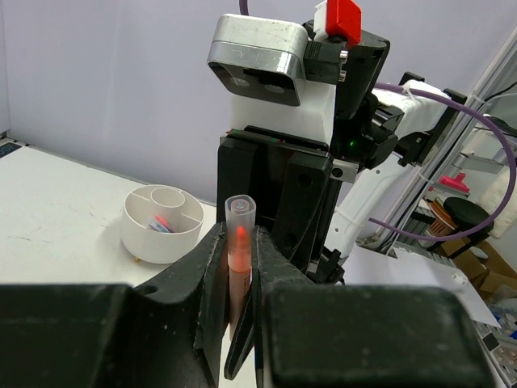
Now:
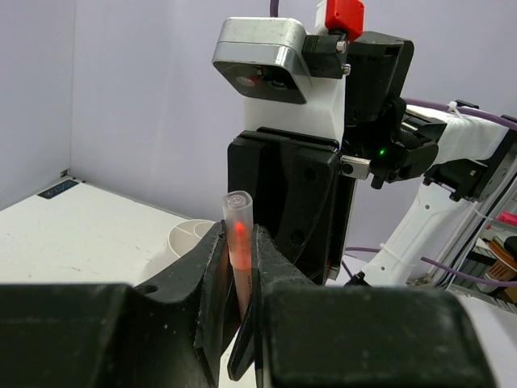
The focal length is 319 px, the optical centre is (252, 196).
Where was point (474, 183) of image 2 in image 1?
[419, 150]
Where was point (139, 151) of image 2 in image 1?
[88, 112]
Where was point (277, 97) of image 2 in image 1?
moved
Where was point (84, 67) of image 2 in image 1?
[15, 13]
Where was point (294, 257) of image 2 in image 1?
moved
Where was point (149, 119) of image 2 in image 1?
[98, 77]
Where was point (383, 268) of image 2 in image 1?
[337, 230]
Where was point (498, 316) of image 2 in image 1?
[433, 269]
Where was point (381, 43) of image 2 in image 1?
moved
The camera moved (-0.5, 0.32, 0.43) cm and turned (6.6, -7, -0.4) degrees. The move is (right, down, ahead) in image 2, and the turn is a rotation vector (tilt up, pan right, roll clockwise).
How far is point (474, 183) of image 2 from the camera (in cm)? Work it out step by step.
Same point in image 1: (419, 150)
Lens distortion: small
Without the rotation = (419, 150) rotated by (-6.6, 7, 0.4) degrees = (470, 186)
Parallax in x = 470 − 474 = -4 px, too small to triangulate
Estimated depth ≈ 43.3 cm
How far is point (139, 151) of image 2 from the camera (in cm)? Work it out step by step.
Same point in image 1: (88, 112)
Lens distortion: small
Without the rotation = (88, 112) rotated by (-6.6, 7, 0.4) degrees = (138, 153)
Parallax in y = 153 − 151 = 2 px, too small to triangulate
Estimated depth ≈ 83.9 cm
